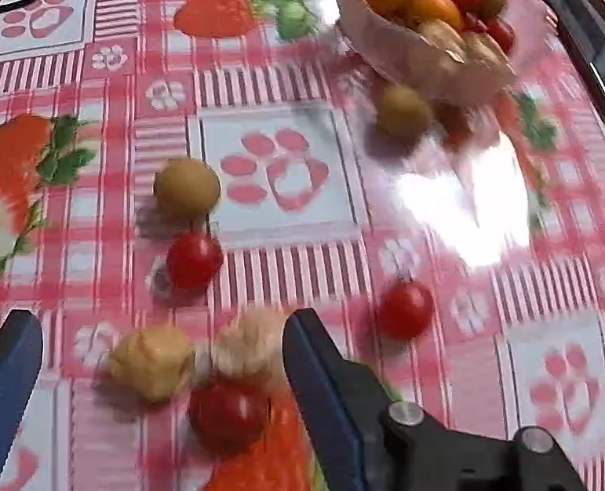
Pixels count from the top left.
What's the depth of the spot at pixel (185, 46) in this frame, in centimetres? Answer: 23.5
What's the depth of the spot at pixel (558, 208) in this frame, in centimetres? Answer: 23.1
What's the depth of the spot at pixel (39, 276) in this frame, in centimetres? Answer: 18.1
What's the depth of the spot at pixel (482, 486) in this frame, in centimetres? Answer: 7.6
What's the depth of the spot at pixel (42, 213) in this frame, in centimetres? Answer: 19.1
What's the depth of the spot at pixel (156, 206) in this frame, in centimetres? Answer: 20.1
